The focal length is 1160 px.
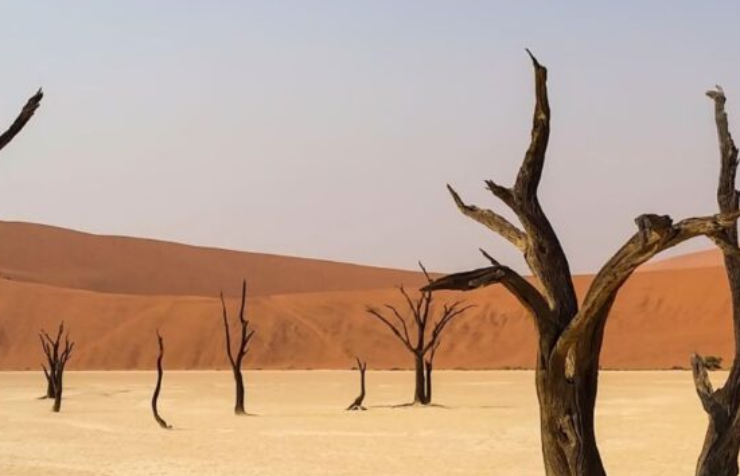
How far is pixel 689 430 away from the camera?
2477 cm

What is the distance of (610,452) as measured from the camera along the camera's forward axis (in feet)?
66.3

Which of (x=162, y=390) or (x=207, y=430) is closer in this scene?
(x=207, y=430)

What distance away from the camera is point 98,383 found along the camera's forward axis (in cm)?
5081

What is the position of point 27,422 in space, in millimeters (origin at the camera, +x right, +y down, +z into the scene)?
(-8145, 4407, 27032)

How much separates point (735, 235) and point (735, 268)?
76cm

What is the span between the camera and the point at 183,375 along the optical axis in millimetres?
59344

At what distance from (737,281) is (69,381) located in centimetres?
4807

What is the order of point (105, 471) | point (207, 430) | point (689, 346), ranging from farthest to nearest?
point (689, 346) > point (207, 430) > point (105, 471)

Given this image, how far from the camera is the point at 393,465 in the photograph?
712 inches

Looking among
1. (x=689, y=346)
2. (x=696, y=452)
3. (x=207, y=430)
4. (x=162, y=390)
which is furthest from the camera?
(x=689, y=346)

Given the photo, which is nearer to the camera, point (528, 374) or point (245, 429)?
point (245, 429)

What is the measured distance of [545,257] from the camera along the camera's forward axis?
8616mm

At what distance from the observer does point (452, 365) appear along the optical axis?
2949 inches

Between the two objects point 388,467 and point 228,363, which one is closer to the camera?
point 388,467

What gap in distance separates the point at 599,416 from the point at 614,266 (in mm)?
21971

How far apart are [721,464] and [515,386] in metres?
37.8

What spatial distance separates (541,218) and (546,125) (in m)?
0.69

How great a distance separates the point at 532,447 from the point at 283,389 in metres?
25.9

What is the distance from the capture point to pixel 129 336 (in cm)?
7760

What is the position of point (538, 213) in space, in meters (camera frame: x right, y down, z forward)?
(1.25, -0.18, 8.74)

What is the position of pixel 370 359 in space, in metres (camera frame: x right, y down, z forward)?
(0.02, 8.07, 76.77)

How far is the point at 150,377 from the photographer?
5925 cm
